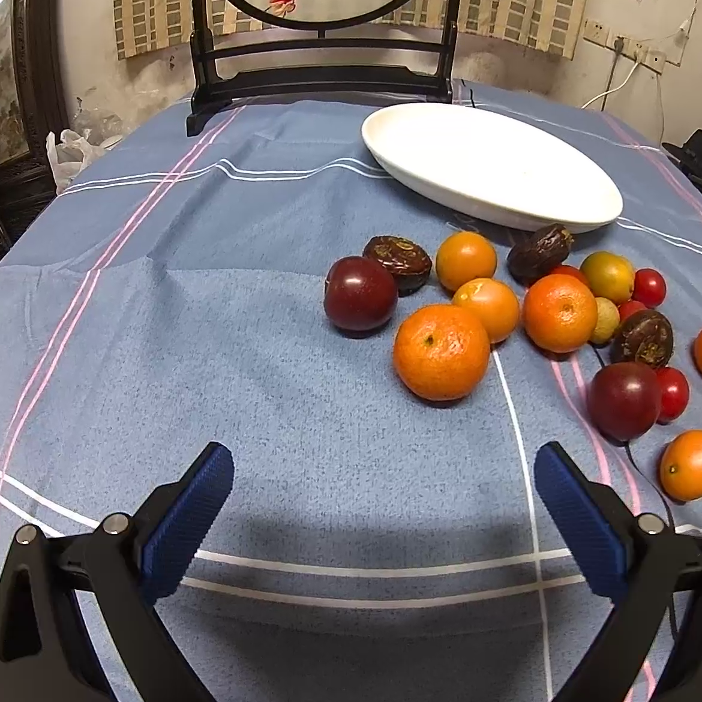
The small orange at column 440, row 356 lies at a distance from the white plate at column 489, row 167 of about 26.9 centimeters.
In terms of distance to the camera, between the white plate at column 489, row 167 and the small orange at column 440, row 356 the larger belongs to the white plate.
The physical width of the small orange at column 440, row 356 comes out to 4.2 centimeters.
